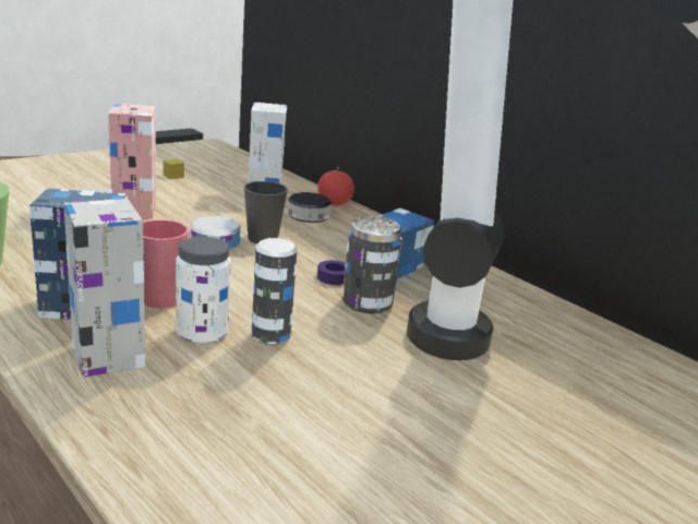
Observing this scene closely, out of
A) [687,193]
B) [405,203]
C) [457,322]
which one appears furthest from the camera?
[405,203]

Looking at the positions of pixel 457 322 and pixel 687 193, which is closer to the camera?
pixel 457 322

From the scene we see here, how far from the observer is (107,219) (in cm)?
78.0

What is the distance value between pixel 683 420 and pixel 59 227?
2.654 ft

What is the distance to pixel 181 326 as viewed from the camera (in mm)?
919

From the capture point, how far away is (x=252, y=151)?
139.2 centimetres

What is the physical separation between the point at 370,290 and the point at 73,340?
1.321 feet

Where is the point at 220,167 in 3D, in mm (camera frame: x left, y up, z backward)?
(293, 216, -1633)

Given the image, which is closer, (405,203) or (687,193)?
(687,193)

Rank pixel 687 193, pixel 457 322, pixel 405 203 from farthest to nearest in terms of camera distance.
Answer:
pixel 405 203, pixel 687 193, pixel 457 322

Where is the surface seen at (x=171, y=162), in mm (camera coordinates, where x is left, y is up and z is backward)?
(377, 212, -1521)

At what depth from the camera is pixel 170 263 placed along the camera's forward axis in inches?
38.64

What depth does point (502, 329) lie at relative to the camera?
1049 mm

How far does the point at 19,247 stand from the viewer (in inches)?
44.82

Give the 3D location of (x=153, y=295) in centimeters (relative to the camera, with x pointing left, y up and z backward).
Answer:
(27.3, -4.6, -99.5)

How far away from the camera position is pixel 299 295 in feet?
3.553

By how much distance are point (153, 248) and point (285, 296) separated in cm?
20.0

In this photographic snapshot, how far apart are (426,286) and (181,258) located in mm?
433

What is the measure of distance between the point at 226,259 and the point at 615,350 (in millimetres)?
565

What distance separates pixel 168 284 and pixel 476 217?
0.430 m

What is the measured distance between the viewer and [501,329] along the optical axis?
104.8cm

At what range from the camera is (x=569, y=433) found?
82.8 centimetres
